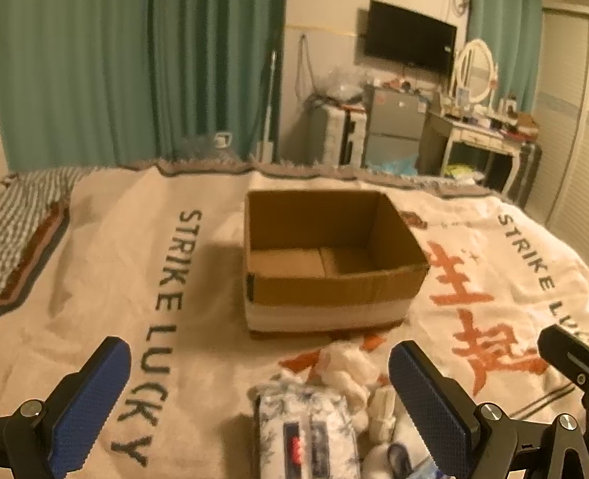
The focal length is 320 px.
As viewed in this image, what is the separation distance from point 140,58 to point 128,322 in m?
1.935

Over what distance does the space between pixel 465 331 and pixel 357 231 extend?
0.235 m

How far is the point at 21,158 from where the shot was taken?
0.716 metres

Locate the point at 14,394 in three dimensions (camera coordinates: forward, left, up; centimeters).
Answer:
(19.9, 27.1, -15.4)

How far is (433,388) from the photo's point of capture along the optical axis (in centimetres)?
8.1

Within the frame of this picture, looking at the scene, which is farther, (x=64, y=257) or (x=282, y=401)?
(x=64, y=257)

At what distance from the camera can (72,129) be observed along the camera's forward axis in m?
1.009

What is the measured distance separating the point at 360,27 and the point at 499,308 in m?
2.100

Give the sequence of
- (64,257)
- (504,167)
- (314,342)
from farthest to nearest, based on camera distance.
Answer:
(504,167) → (64,257) → (314,342)

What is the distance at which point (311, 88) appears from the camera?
6.781 ft

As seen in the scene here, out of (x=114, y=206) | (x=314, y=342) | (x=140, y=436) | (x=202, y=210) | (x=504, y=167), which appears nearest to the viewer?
(x=140, y=436)

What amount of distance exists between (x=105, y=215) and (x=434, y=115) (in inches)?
88.43

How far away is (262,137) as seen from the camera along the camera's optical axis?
2.168 metres

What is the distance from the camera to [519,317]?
0.438 m

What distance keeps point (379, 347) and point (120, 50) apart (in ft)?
5.849

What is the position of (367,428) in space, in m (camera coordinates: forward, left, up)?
(0.265, -0.075, -0.179)

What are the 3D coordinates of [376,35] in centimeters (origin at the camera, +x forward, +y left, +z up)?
(183.8, -59.8, 138.5)

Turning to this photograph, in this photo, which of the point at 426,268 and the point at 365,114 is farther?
the point at 365,114

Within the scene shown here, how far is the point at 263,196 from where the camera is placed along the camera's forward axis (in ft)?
1.519

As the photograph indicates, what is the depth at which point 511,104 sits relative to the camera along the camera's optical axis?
206.9 centimetres

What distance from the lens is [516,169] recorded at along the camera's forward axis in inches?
79.87

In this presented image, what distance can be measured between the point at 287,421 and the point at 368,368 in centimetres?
9.7

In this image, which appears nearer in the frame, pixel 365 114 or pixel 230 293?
pixel 230 293
